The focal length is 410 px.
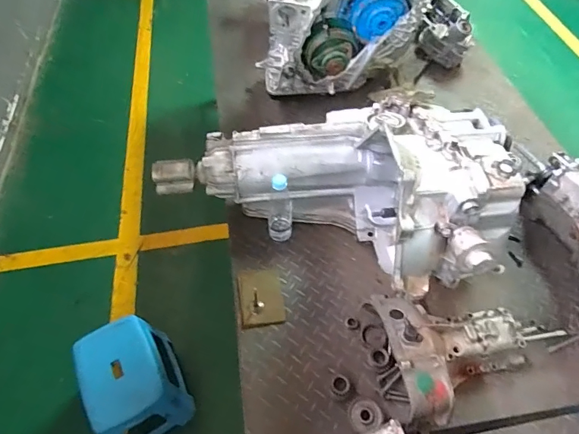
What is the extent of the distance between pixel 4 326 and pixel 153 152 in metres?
0.969

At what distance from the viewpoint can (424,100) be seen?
3.269 ft

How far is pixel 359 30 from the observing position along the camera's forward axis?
4.016 ft

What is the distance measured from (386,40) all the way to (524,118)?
533 millimetres

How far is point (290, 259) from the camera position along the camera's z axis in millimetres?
1082

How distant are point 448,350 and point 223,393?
0.974m

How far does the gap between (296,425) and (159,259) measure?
117.3 centimetres

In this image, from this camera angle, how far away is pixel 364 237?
3.513ft

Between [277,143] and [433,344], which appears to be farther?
[277,143]

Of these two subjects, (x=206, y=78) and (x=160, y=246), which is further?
(x=206, y=78)

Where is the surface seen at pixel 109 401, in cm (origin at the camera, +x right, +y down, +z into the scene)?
(-54.6, 56.0, 124.5)

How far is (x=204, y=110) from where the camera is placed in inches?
80.39

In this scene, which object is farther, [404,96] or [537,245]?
[537,245]

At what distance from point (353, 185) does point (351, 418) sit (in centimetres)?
53.7

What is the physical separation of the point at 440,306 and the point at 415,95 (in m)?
0.519

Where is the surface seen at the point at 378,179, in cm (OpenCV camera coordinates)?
(22.5, -9.7, 103.6)

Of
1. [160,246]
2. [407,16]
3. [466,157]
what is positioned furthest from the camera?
[160,246]

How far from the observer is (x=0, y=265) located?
5.760 ft

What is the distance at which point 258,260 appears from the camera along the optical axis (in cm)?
107.6

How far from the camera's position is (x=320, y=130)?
3.345 feet

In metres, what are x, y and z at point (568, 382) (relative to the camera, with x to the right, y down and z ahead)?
(0.601, 0.356, 0.907)

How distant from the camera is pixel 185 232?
1888 mm

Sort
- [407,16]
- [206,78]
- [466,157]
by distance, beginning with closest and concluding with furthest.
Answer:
[466,157], [407,16], [206,78]
